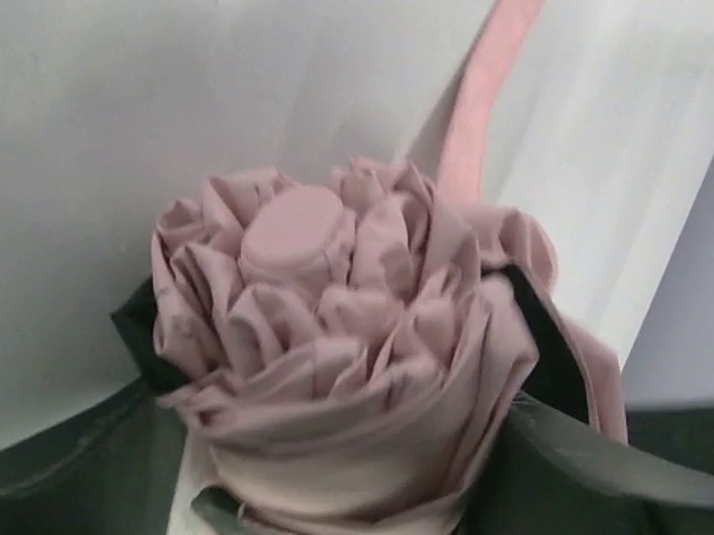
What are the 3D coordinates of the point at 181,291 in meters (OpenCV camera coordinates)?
(-0.032, 0.004, 0.106)

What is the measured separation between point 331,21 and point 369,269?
0.081m

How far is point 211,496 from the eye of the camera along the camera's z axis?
115 mm

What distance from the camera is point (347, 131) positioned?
0.173 metres

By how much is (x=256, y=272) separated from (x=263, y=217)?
0.040ft

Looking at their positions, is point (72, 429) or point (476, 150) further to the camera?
point (476, 150)

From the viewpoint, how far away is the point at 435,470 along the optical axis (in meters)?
0.104

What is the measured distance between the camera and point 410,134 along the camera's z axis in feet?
0.653

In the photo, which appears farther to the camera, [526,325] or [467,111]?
[467,111]

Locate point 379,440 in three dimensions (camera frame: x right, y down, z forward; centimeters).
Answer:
(0.4, 2.9, 9.8)

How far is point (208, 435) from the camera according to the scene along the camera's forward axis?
9.9 centimetres

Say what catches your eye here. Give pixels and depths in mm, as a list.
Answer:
- umbrella [349, 402]: 94 mm
- round pink end cap [296, 234]: 105 mm
- flat pink closure strap [501, 67]: 225 mm

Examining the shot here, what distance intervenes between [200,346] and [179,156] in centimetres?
4.7

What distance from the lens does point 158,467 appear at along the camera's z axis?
116 mm

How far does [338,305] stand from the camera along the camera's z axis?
0.099 m

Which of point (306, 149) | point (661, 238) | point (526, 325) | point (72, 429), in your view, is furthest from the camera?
point (661, 238)

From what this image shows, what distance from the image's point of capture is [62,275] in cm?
11.6
